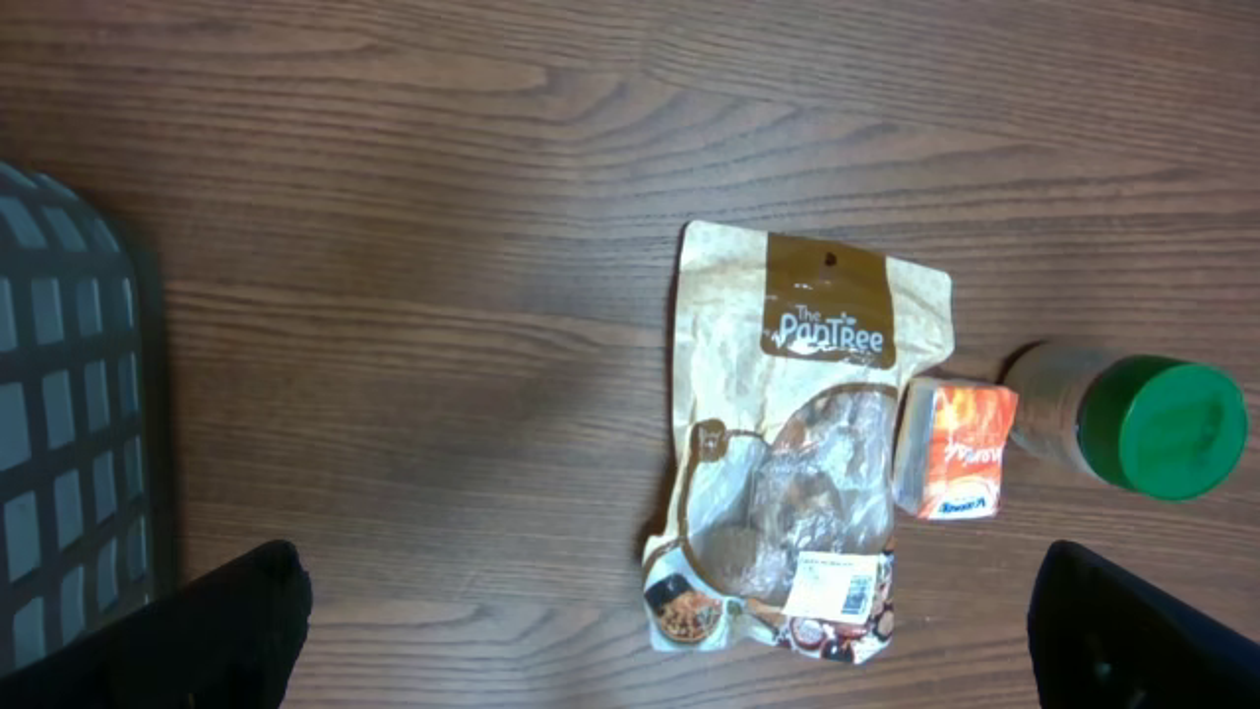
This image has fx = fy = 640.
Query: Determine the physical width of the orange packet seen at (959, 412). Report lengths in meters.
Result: 0.055 meters.
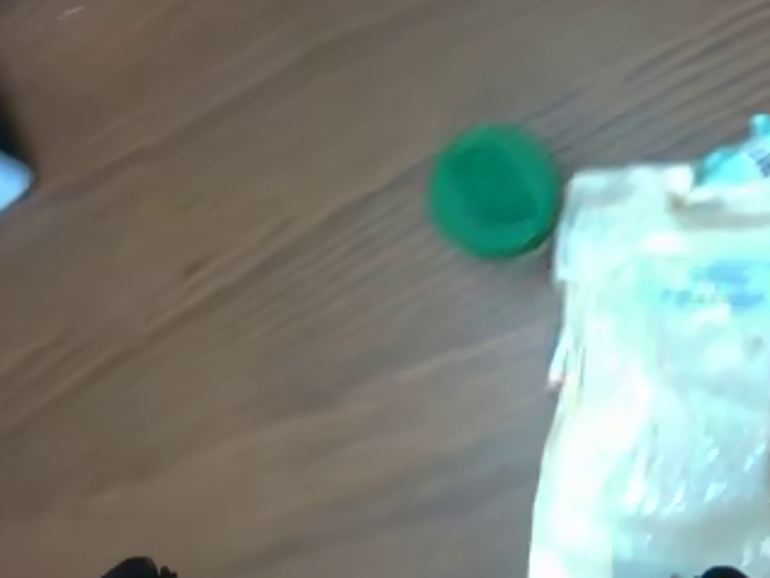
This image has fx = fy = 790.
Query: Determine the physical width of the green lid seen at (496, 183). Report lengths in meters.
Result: 0.064 meters.
